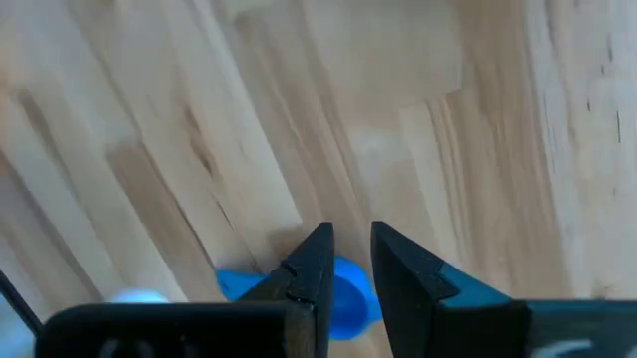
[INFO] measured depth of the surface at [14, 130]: 0.258 m.
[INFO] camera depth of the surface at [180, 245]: 0.269 m.
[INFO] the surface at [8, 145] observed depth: 0.264 m.
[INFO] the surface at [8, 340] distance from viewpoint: 0.349 m.
